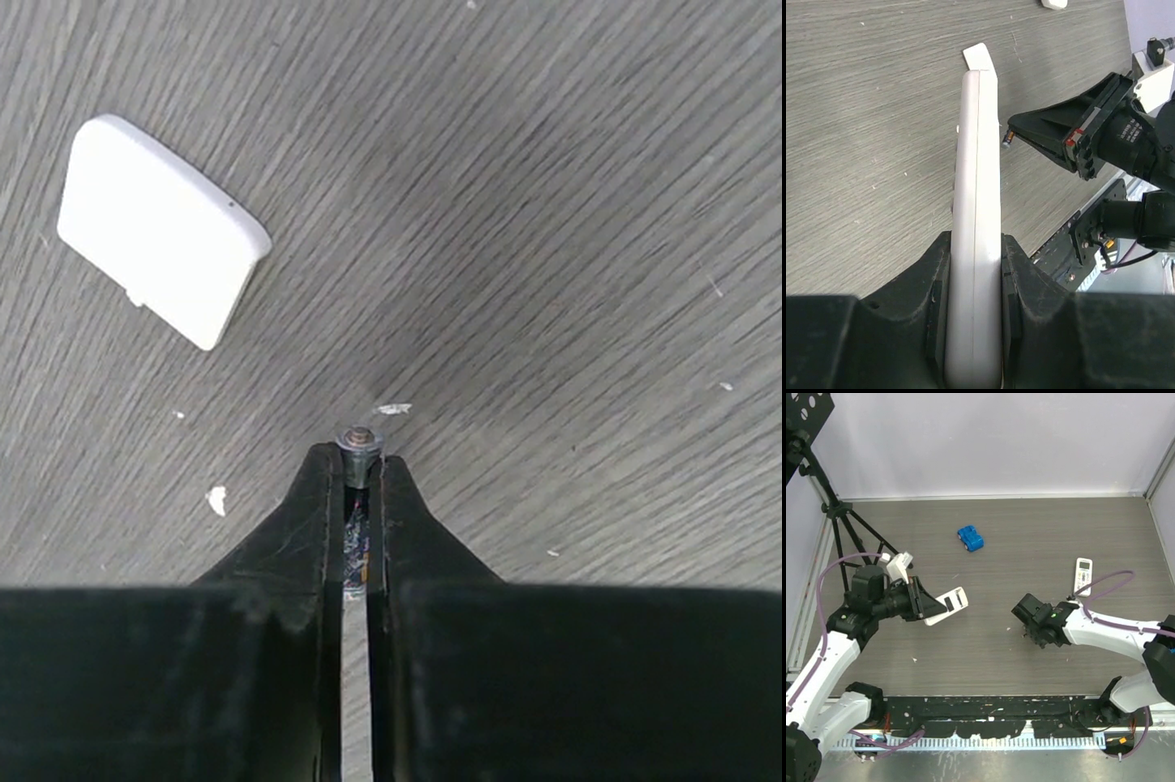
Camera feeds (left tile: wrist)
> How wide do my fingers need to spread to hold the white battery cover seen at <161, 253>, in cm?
Maybe 4.9 cm.
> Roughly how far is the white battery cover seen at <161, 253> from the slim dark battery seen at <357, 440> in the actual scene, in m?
About 0.064 m, straight-line.
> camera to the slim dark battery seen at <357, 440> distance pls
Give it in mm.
144 mm.
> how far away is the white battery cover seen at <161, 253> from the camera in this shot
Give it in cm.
16.1 cm from the camera.
